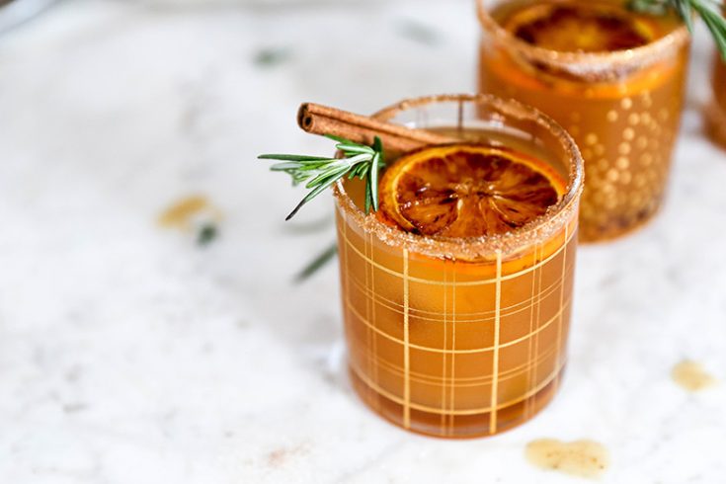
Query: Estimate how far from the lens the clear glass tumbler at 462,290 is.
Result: 0.598 meters.
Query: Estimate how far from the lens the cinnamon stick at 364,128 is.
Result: 0.631 meters.
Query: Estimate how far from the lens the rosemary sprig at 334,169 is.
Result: 0.610 meters.
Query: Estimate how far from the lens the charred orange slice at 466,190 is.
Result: 0.623 meters.
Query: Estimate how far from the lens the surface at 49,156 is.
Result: 0.776 meters.
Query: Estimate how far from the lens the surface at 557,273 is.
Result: 0.616 meters.
